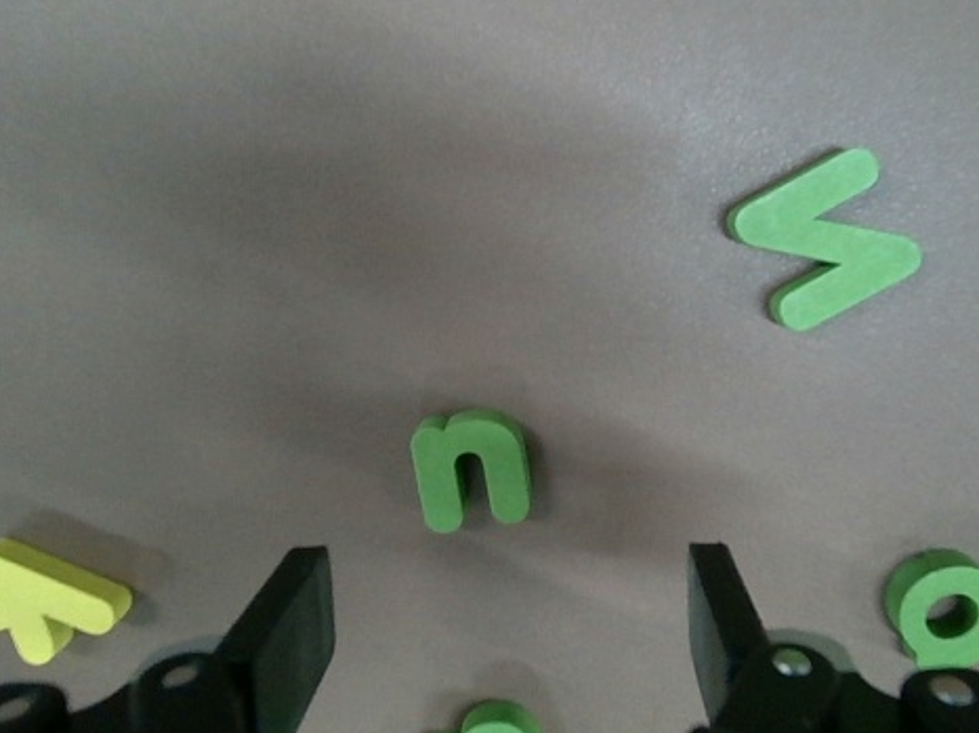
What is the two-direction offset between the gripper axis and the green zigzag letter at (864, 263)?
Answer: 7.3 cm right and 6.2 cm up
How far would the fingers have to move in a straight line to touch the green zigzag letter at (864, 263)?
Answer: 9.6 cm
